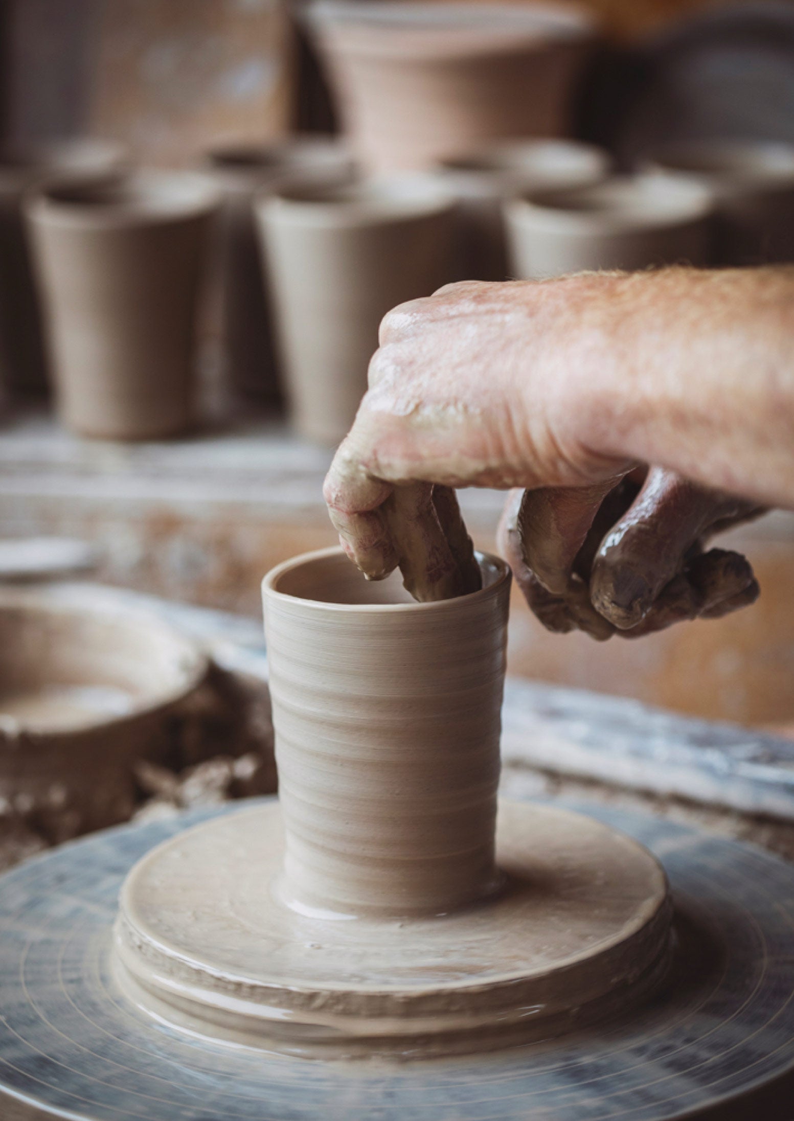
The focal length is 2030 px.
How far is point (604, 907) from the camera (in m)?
0.72
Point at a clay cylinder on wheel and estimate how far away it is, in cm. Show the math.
Location: (384, 736)
Endpoints: (340, 552), (397, 915)
Span in the image = sqrt((397 - 340)**2 + (915 - 552)**2) = 367 px
Real span ~ 13.0 cm
Depth = focal length * real span / span in the image = 2030 * 13.0 / 367 = 71.9 cm
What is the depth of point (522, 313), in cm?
64.8
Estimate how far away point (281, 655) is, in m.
0.72
